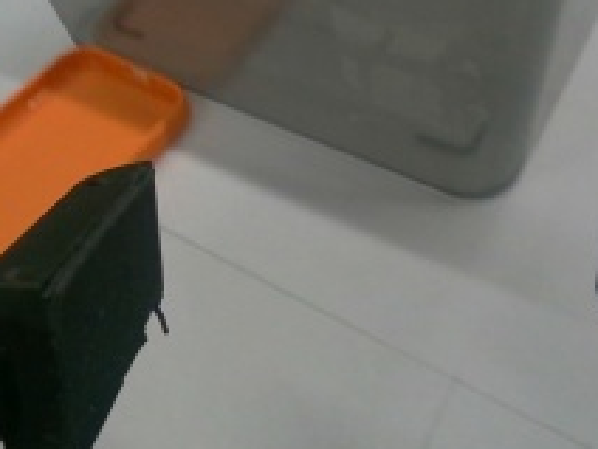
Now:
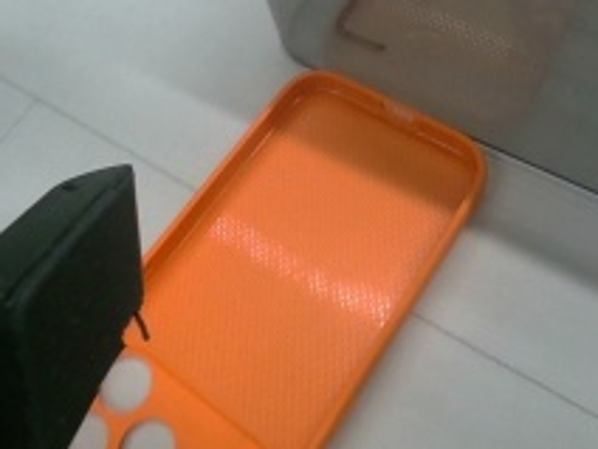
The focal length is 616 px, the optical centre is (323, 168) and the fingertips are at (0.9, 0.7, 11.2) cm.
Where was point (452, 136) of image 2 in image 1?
[169, 86]
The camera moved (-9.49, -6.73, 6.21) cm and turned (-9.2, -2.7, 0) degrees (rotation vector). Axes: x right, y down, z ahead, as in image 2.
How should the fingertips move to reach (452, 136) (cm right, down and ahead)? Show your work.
Match in image 1: (169, 86)
Lens distortion: small
With the camera's turn undone = (169, 86) rotated by (9.2, 2.7, 0) degrees = (195, -16)
Parallax in x = 195 − 452 = -257 px
Pixels from centre = 195 − 323 = -128 px
Depth = (focal length × move right − pixels from centre × move ahead) ÷ parallax = (616 × (-9.49) − (-128) × 6.21) ÷ (-257) = (-5845.84 − (-794.88)) ÷ (-257) = -5050.96 ÷ (-257) = 19.7 cm
Right of the camera = (x − centre x) × depth ÷ focal length = (452 − 323) × 19.7 ÷ 616 = 4.1 cm
Down from the camera = (y − centre y) × depth ÷ focal length = (136 − 168) × 19.7 ÷ 616 = -1.0 cm
From the fingertips = (right, down, depth) − fingertips = (4.1, -1.0, 19.7) − (0.9, 0.7, 11.2) = (3.2, -1.7, 8.5) cm
Would closing now pinch that exact spot? no
